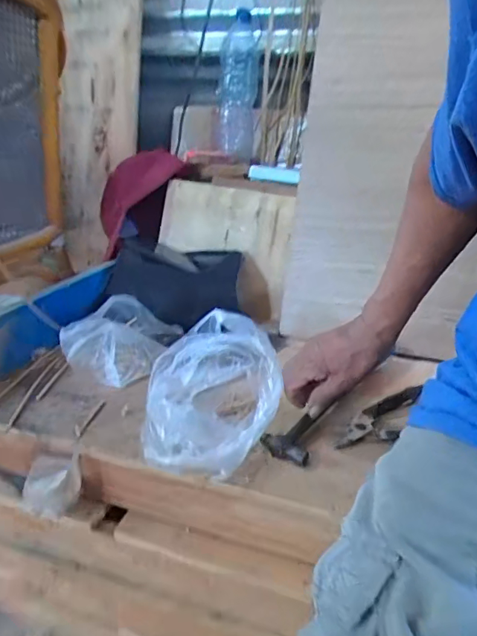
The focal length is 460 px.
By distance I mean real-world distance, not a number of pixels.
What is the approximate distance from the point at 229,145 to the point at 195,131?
140 millimetres

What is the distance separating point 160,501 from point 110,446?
7.7cm

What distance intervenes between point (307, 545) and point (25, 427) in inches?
12.78

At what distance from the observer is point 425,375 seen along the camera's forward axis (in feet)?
2.205

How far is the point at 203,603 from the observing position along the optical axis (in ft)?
1.501

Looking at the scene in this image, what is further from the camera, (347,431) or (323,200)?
(323,200)

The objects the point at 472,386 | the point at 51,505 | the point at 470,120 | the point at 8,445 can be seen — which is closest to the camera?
the point at 470,120

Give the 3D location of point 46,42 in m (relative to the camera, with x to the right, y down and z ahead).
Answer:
(-0.332, -0.478, 0.800)

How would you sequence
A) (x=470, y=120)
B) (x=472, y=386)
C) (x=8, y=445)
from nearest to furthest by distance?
1. (x=470, y=120)
2. (x=472, y=386)
3. (x=8, y=445)

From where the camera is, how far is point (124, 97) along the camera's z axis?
3.111ft

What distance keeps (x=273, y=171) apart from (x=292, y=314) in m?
0.275

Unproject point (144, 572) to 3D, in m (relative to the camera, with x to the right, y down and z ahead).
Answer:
(-0.097, 0.262, 0.474)

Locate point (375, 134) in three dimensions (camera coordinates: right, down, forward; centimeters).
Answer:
(21.1, -28.1, 70.8)

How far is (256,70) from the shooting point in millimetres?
930

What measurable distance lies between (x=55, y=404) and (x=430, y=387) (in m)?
0.418

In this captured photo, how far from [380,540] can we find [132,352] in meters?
0.415

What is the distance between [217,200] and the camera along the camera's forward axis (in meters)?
0.835

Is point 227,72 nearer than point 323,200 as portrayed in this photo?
No

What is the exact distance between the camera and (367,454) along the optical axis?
19.02 inches

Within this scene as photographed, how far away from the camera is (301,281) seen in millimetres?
759

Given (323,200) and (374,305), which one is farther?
(323,200)

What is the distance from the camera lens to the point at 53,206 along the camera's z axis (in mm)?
1094

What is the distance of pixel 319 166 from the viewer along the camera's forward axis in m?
0.732
